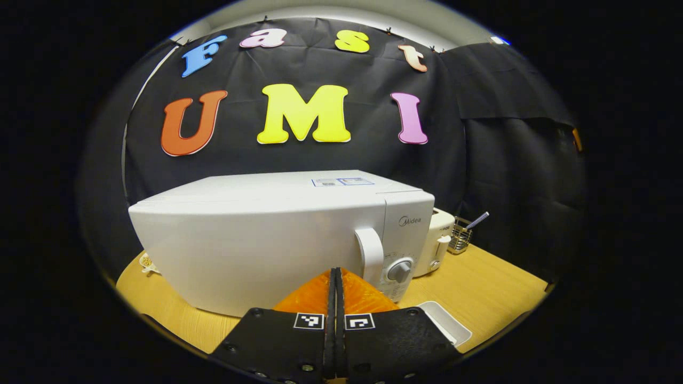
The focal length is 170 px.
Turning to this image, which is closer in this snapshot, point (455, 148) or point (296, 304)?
point (296, 304)

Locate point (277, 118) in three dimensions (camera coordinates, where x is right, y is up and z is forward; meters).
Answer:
(-0.232, 0.318, 0.540)

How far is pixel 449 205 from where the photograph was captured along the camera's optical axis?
0.78 m

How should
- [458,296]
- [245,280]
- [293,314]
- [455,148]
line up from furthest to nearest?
[455,148] > [458,296] > [245,280] > [293,314]

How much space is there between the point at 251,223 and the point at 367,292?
4.33 inches

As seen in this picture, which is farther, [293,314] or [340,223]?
[340,223]

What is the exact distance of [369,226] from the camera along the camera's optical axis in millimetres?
160

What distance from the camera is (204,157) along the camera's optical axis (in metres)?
0.46

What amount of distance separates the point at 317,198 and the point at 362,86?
2.424ft

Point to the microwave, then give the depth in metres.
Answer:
(256, 239), 0.133 metres

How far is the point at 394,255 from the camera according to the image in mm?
183

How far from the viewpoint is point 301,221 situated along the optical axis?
0.461ft

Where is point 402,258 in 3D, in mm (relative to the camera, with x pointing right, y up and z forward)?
(78, -91, 189)

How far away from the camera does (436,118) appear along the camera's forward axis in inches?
27.48

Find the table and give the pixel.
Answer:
(480, 288)

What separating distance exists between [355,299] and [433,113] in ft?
3.11

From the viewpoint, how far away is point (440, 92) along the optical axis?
66.9 cm

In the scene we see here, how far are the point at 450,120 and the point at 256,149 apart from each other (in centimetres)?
95.2

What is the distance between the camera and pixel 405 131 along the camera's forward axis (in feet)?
2.17
